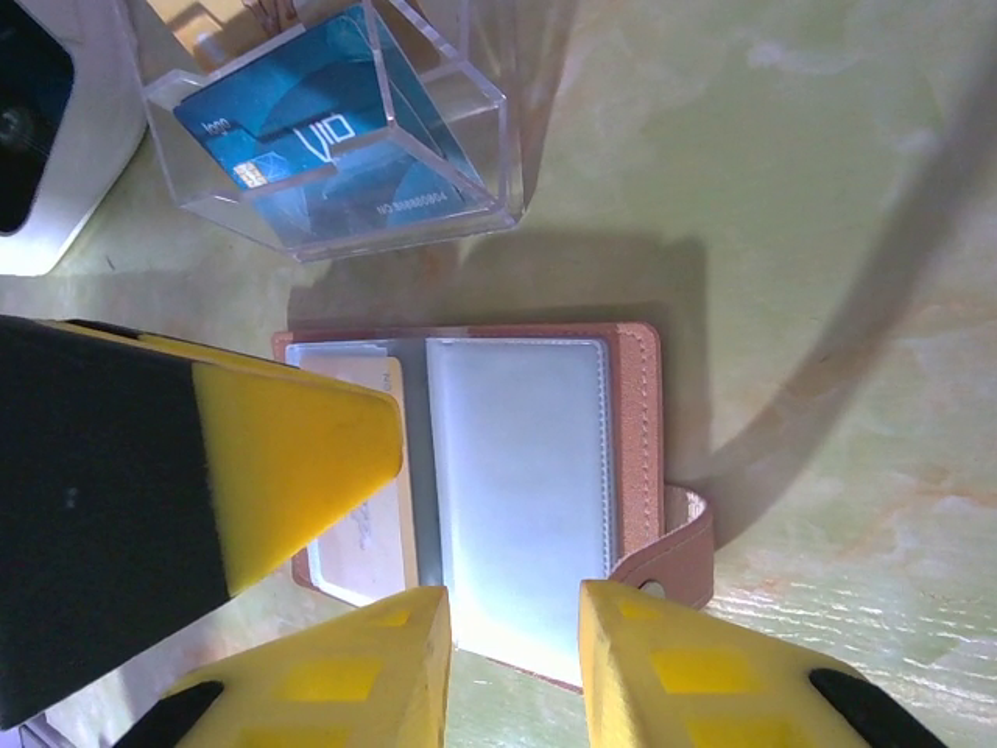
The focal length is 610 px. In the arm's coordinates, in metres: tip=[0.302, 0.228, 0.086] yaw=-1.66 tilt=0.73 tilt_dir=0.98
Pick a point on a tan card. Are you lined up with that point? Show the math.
Tan card: at (408, 522)
Going straight down, the gripper lands at: (691, 494)
Error right in the picture ≈ -0.087 m
Error up in the picture ≈ -0.021 m
Picture right, in the arm's axes = (cos(yaw), sin(yaw)) = (cos(-1.66), sin(-1.66)) = (-0.089, -0.996)
Picture up, in the arm's axes = (-sin(yaw), cos(yaw)) = (0.996, -0.089)
Move = error right × picture right + error up × picture up = -0.087 × (-0.089, -0.996) + (-0.021) × (0.996, -0.089) = (-0.013, 0.089) m
Target = tip + move = (0.302, 0.228) + (-0.013, 0.089) = (0.289, 0.317) m
Length of the move = √((-0.013)² + 0.089²) = 0.090 m
Lined up (within 0.02 m)? 0.090 ≥ 0.02, so no
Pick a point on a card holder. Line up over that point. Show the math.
Card holder: at (522, 468)
Going straight down, the gripper lands at: (691, 494)
Error right in the picture ≈ -0.043 m
Error up in the picture ≈ 0.002 m
Picture right, in the arm's axes = (cos(yaw), sin(yaw)) = (cos(-1.66), sin(-1.66)) = (-0.089, -0.996)
Picture up, in the arm's axes = (-sin(yaw), cos(yaw)) = (0.996, -0.089)
Move = error right × picture right + error up × picture up = -0.043 × (-0.089, -0.996) + 0.002 × (0.996, -0.089) = (0.006, 0.043) m
Target = tip + move = (0.302, 0.228) + (0.006, 0.043) = (0.308, 0.271) m
Length of the move = √(0.006² + 0.043²) = 0.043 m
Lined up to begin with (within 0.02 m)? 0.043 ≥ 0.02, so no
